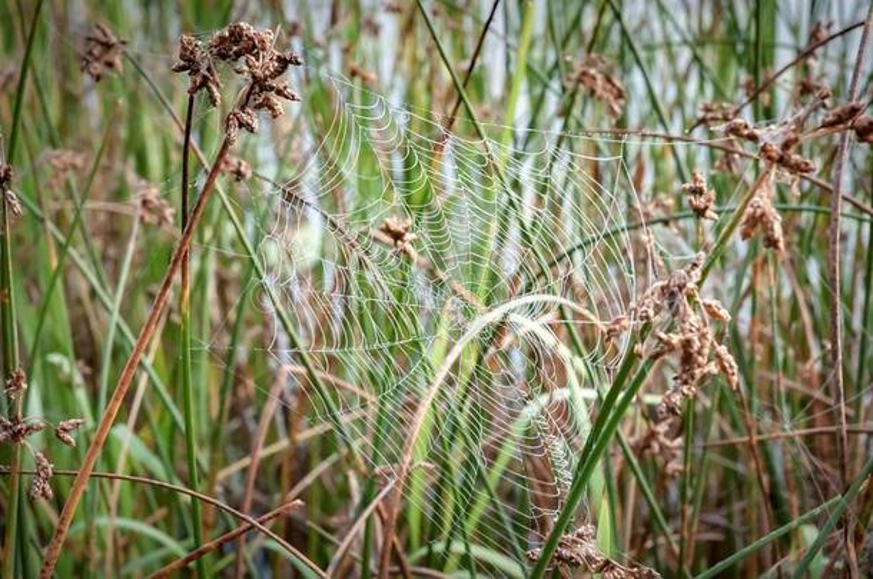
**Jaw opening for the dried plant stalk at [251, 100]?**
4 mm

**As seen in the photo, which lies farther from the camera: the dried plant stalk at [251, 100] or the brown seed head at [102, 53]?**
the brown seed head

